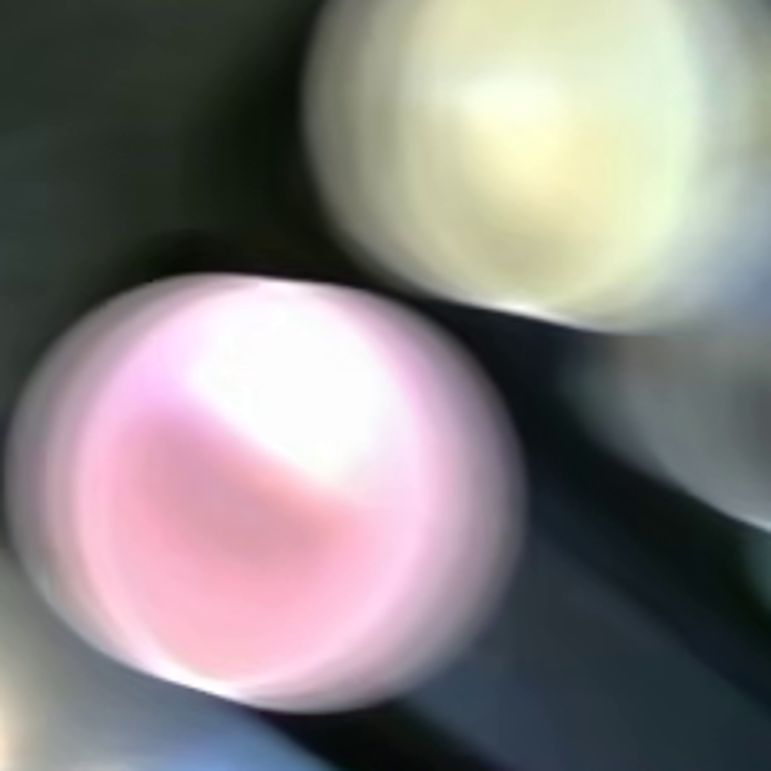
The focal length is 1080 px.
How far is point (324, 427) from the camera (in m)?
0.211
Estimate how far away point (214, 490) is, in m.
0.212
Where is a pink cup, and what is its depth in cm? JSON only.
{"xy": [267, 493], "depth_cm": 21.5}
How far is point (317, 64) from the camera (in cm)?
27.6
